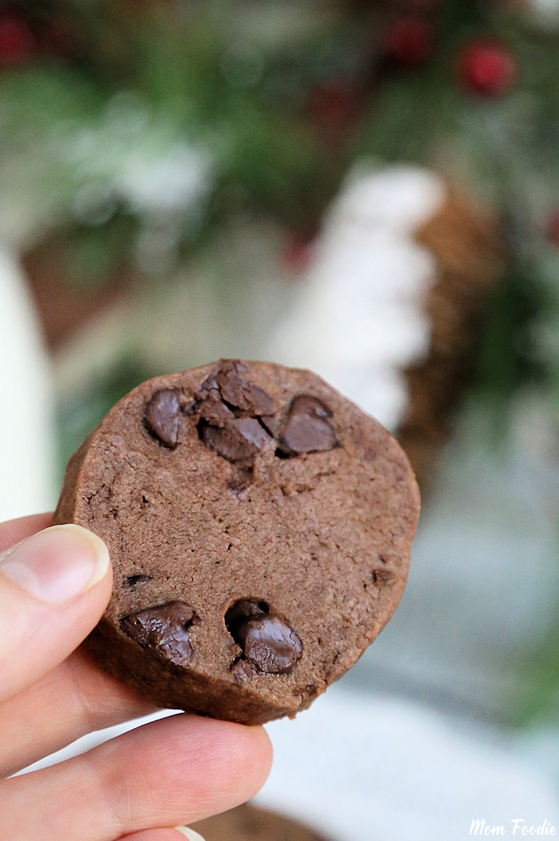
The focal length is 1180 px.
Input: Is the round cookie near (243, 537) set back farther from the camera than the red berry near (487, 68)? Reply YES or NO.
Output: NO
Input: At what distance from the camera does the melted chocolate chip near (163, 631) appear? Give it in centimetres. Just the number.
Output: 16.4
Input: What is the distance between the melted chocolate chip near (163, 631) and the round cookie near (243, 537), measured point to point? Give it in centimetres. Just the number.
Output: 2.0
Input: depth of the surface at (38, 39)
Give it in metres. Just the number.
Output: 0.323
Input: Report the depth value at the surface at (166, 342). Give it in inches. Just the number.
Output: 13.4
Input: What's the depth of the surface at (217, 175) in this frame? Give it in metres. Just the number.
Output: 0.314
